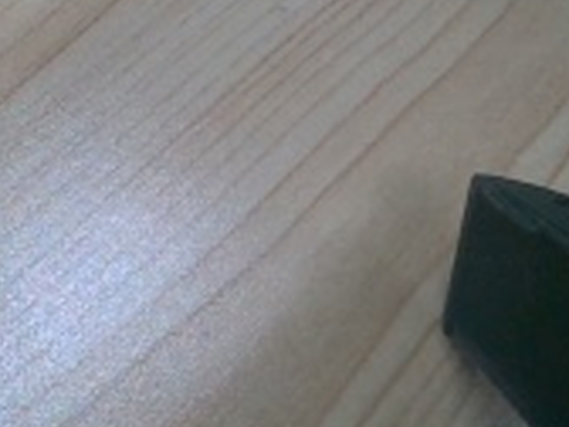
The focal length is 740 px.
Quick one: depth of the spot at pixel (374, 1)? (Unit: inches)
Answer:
5.4
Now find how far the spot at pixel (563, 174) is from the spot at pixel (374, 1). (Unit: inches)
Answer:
1.7
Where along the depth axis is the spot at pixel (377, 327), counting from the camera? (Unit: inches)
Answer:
4.3
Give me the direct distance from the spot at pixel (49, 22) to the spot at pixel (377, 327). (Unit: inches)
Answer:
2.8
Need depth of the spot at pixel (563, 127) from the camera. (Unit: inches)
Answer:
5.2
